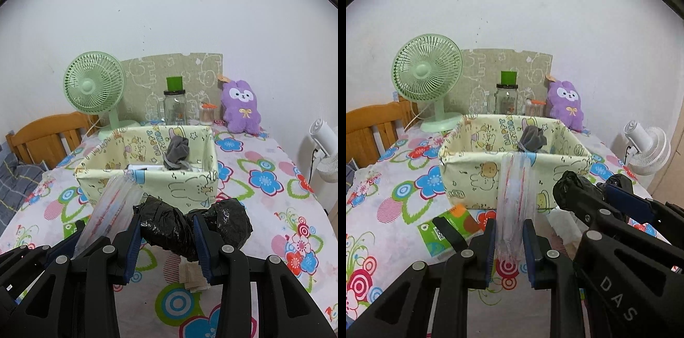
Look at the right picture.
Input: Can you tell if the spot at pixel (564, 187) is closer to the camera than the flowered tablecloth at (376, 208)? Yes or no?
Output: yes
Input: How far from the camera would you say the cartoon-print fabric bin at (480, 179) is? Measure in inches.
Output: 7.6
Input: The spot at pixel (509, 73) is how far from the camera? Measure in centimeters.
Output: 45.3
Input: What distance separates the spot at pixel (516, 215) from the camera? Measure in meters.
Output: 0.119
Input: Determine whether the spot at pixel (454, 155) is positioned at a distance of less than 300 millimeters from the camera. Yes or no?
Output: yes
